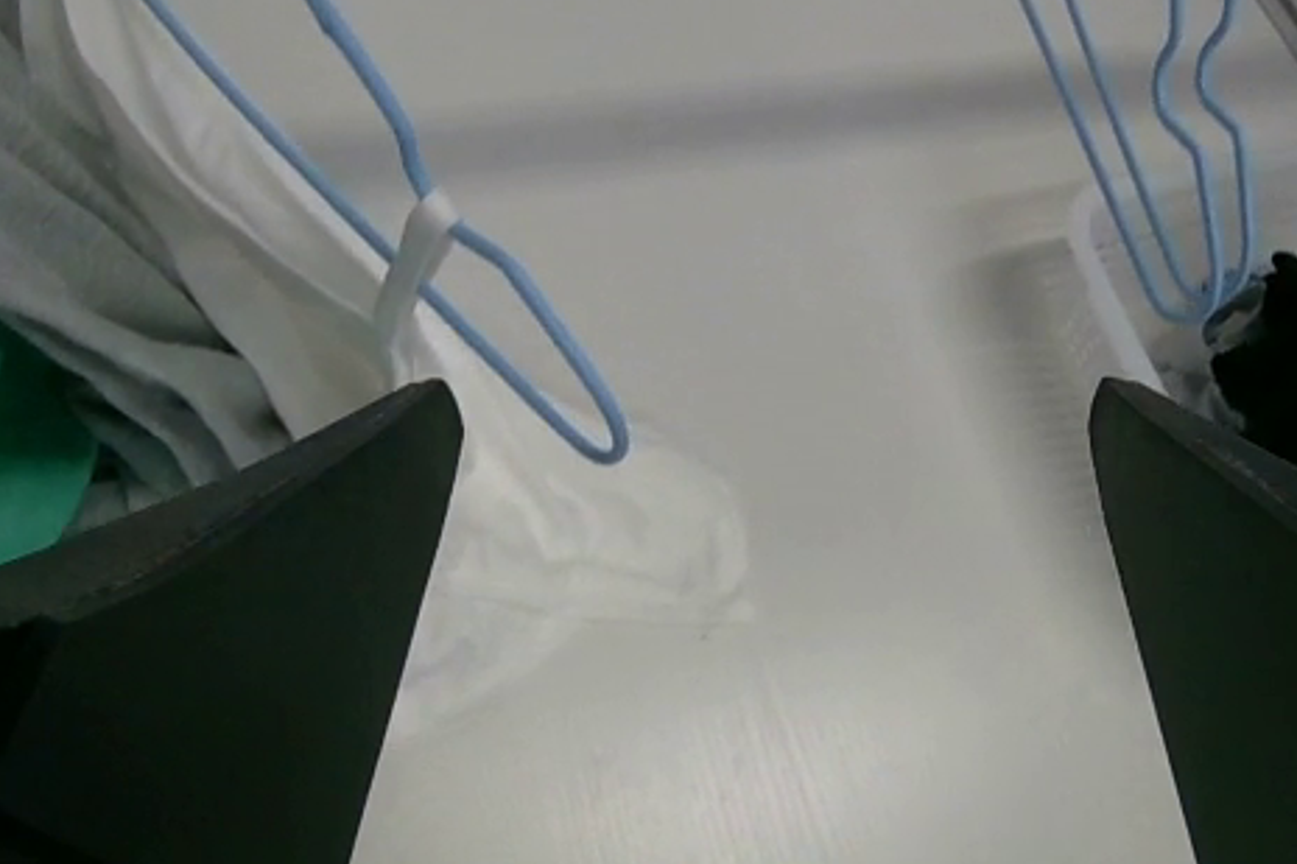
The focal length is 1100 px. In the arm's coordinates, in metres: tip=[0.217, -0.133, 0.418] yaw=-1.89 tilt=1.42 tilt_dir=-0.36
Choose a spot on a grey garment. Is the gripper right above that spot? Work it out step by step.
Grey garment: pixel (9, 216)
Spot straight below the gripper: (566, 756)
Error right in the image ≈ -0.176 m
Error up in the image ≈ 0.099 m
Image right, in the arm's axes = (cos(yaw), sin(yaw)) = (cos(-1.89), sin(-1.89)) = (-0.314, -0.949)
Image up, in the arm's axes = (-sin(yaw), cos(yaw)) = (0.949, -0.314)
Move = error right * image right + error up * image up = -0.176 * (-0.314, -0.949) + 0.099 * (0.949, -0.314) = (0.149, 0.136) m
New position = tip + move = (0.217, -0.133) + (0.149, 0.136) = (0.366, 0.003) m
Length of the move = sqrt(0.149^2 + 0.136^2) = 0.202 m
Lined up (within 0.02 m)? 0.202 >= 0.02, so no
